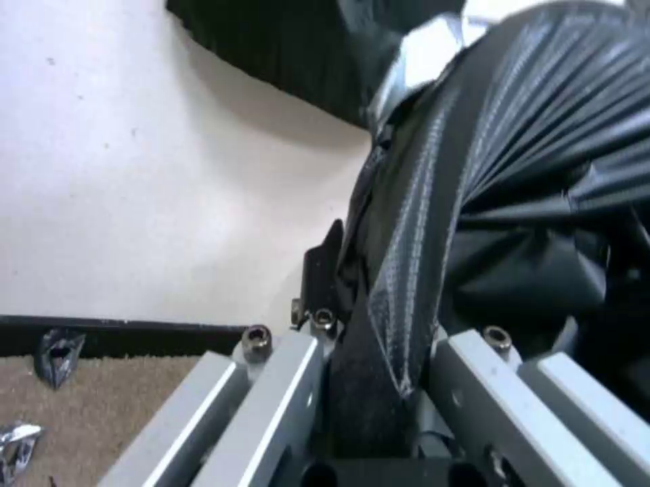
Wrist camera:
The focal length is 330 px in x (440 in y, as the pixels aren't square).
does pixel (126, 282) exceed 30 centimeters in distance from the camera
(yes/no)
Yes.
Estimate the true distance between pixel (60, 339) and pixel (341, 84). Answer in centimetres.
About 47.1 centimeters apart.
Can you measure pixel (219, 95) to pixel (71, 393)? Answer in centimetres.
Around 38.2 centimeters.
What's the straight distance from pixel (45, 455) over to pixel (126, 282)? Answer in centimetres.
It comes to 18.1 centimeters.
